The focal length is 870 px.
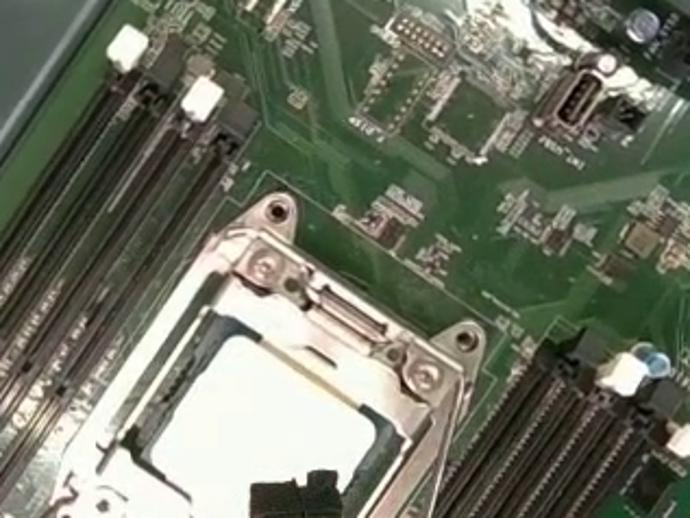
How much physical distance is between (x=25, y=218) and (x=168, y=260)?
0.118 ft

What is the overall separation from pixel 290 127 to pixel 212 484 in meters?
0.09

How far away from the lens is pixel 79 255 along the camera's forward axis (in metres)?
0.21

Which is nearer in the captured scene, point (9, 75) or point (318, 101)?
point (9, 75)

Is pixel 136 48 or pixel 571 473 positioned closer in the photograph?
pixel 136 48

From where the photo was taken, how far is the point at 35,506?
0.21 metres

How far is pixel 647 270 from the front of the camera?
221 millimetres

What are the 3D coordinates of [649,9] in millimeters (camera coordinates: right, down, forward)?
(74, -61, 215)

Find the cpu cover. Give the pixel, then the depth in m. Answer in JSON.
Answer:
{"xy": [403, 351], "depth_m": 0.214}

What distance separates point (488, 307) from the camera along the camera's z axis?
21.8cm

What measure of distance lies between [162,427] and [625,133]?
0.13 metres

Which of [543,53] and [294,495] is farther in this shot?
[543,53]

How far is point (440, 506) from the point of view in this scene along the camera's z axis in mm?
218

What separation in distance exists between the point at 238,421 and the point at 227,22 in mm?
96

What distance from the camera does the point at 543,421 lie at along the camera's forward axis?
0.22 meters

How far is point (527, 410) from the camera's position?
0.22m

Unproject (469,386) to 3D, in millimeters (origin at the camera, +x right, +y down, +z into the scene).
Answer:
(29, 30, 217)

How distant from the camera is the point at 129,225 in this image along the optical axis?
0.672 feet
